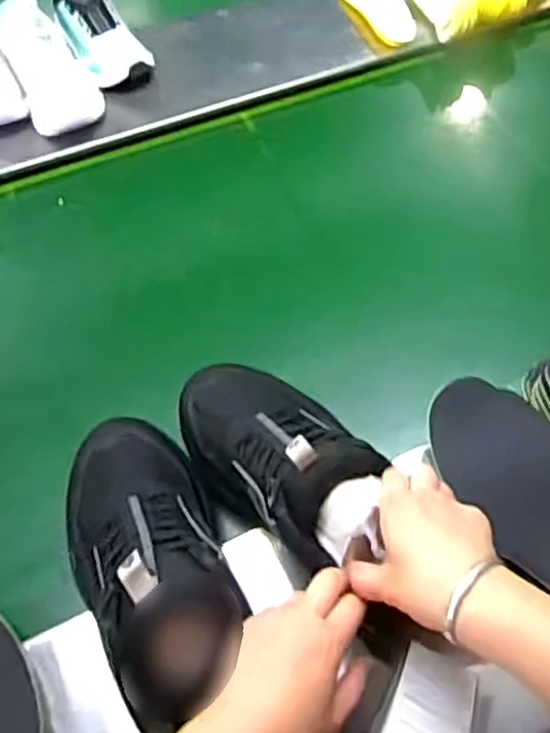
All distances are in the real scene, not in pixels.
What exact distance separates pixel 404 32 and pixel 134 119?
43.1cm

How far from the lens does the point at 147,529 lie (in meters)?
0.51

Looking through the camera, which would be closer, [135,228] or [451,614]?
[451,614]

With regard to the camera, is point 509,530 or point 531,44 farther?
point 531,44

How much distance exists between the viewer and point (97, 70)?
2.935 feet

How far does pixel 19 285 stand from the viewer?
0.84 meters

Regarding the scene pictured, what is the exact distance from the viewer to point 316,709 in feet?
1.36

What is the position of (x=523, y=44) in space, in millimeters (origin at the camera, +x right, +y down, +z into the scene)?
(399, -517, 950)

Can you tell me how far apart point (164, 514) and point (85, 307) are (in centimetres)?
39.9

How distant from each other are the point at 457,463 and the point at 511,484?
47mm

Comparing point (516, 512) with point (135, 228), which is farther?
point (135, 228)

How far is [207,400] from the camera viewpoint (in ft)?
1.98

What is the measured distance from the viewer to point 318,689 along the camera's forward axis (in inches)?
16.40

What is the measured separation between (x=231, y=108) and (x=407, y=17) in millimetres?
318

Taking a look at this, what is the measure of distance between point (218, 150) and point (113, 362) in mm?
313

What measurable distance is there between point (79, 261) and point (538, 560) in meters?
0.63

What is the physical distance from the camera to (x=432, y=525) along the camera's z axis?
0.42 meters

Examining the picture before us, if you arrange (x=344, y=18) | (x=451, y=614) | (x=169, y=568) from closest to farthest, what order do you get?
(x=451, y=614), (x=169, y=568), (x=344, y=18)

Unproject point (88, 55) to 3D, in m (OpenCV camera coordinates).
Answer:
(-0.261, -0.435, 0.888)

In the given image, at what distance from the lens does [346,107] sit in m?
0.91

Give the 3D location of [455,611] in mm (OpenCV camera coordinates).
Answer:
(104, 136, 392)

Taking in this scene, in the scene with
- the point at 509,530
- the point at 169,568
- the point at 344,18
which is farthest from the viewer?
the point at 344,18

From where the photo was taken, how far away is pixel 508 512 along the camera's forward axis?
21.59 inches
